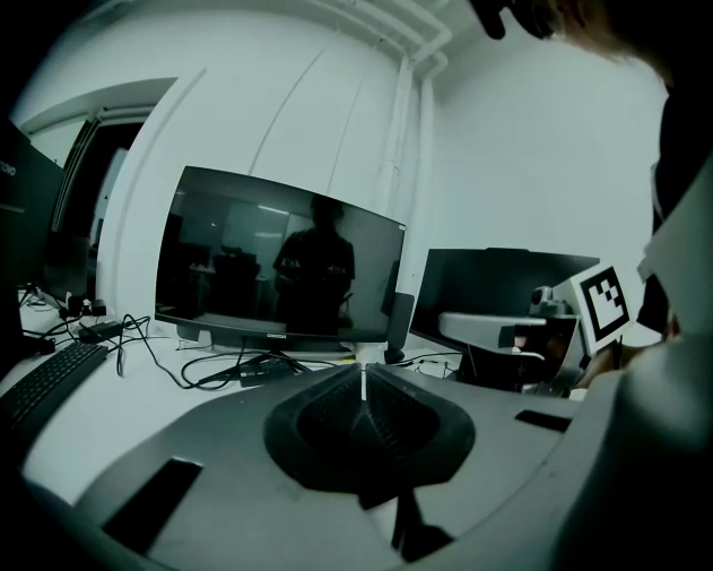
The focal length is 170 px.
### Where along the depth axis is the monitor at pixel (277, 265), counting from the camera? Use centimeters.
36.7

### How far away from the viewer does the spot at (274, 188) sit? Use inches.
13.5

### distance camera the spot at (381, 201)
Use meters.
0.631

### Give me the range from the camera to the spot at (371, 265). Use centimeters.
45.8

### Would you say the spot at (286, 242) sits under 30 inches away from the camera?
Yes.

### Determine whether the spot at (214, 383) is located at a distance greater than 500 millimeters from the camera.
No.

